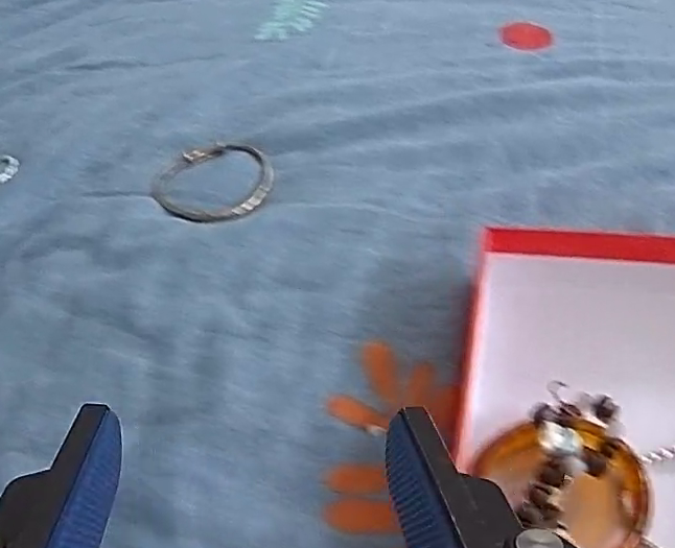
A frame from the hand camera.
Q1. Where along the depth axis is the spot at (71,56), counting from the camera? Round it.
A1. ~0.52 m

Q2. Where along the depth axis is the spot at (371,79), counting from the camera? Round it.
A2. ~0.45 m

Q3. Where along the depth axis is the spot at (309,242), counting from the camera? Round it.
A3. ~0.34 m

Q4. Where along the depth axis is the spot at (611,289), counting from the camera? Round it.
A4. ~0.29 m

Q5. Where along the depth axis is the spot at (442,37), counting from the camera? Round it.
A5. ~0.49 m

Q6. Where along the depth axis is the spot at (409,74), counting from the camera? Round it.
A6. ~0.45 m

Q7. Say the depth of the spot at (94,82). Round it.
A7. ~0.48 m

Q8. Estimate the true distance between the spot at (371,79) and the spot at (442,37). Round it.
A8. ~0.09 m

